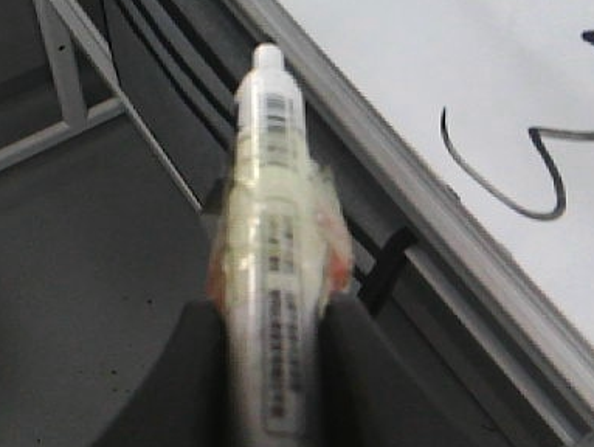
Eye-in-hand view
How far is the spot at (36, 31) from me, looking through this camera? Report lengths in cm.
109.4 cm

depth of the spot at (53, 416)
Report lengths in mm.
1099 mm

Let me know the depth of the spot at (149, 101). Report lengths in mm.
734 mm

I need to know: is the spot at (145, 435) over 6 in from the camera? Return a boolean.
false

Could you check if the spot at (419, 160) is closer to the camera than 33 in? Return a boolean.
true

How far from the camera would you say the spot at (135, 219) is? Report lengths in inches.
49.0 in

